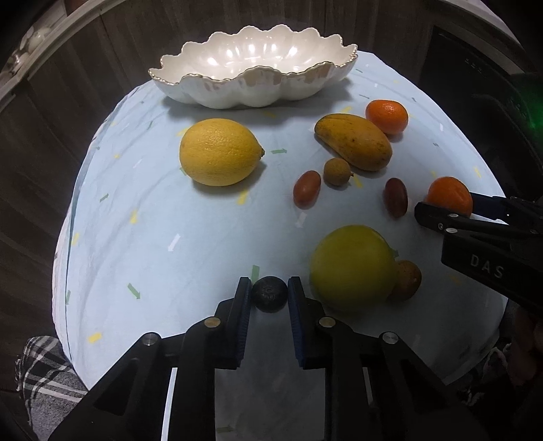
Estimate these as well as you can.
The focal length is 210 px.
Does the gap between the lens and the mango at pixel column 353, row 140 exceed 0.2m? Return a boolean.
False
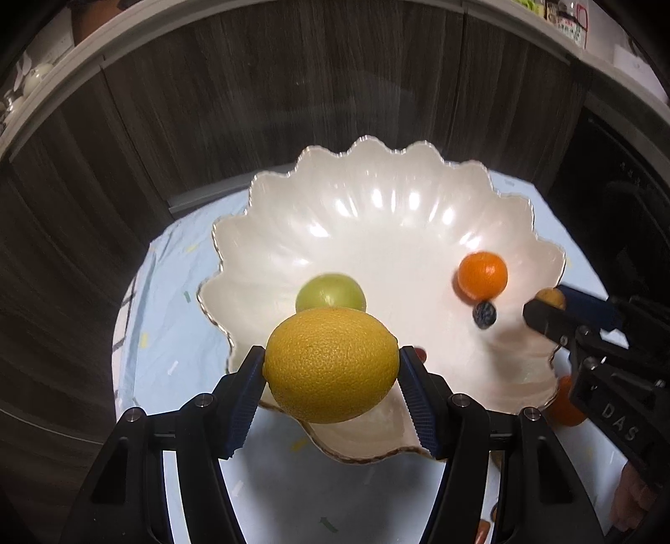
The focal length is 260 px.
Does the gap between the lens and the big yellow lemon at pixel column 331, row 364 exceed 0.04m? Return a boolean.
True
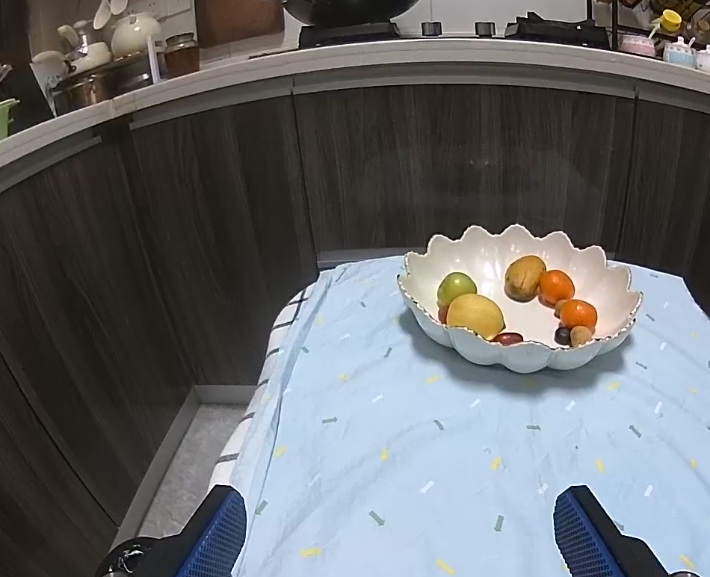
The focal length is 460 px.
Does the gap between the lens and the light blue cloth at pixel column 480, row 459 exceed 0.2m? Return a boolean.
True
